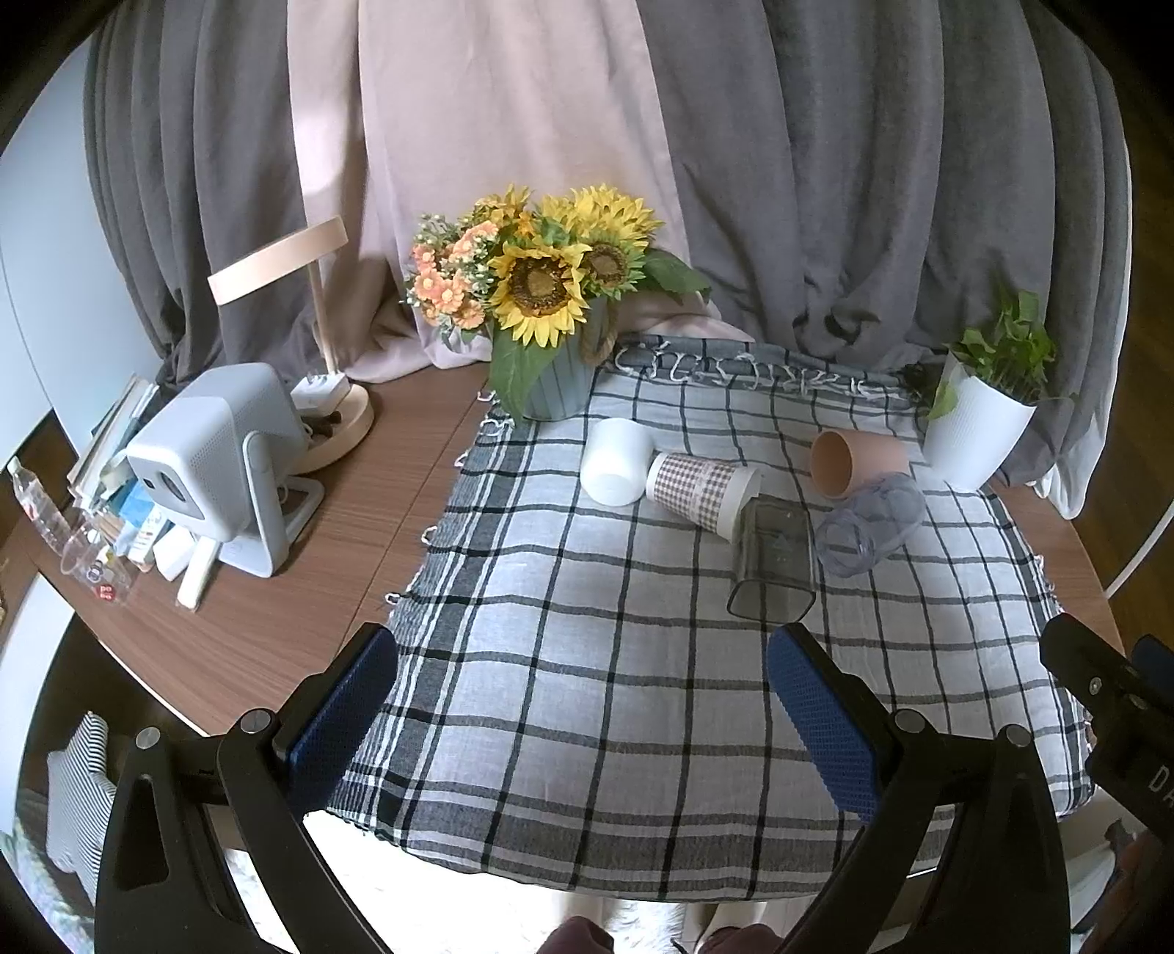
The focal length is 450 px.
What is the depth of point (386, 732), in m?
0.28
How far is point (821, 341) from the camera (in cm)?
54.6
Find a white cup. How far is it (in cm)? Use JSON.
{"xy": [617, 455], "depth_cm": 40.4}
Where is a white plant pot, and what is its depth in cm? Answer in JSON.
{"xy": [968, 442], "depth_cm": 39.0}
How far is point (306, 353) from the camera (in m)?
0.65
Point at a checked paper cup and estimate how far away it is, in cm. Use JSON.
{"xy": [706, 492], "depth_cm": 37.3}
